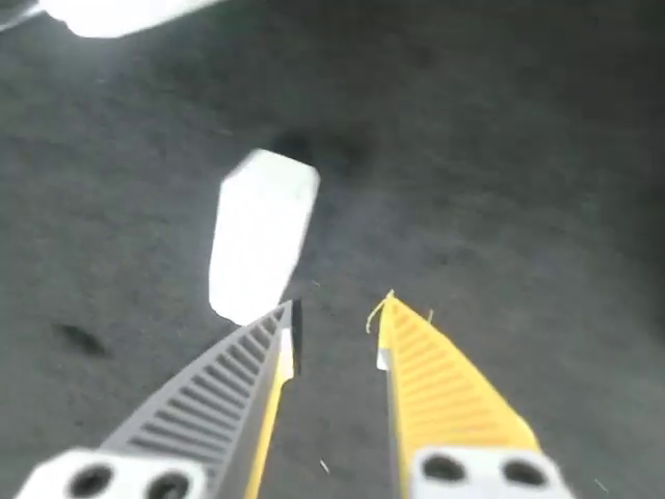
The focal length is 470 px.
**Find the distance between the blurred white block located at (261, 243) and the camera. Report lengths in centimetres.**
15.5

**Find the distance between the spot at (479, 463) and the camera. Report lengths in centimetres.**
7.4

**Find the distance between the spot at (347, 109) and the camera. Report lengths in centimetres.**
15.2

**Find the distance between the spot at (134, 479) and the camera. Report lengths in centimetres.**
7.0

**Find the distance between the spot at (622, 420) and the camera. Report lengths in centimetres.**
18.4

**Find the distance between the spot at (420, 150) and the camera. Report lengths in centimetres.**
15.4

